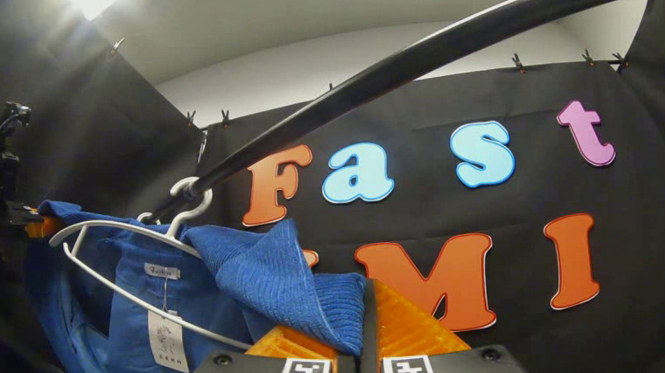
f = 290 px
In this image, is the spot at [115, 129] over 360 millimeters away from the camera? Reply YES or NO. YES.
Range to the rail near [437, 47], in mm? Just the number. 110
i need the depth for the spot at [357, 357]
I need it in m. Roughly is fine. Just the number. 0.08
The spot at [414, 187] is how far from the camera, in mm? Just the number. 846
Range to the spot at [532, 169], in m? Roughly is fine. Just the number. 0.71
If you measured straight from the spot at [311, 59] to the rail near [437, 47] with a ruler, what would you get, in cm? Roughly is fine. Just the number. 179
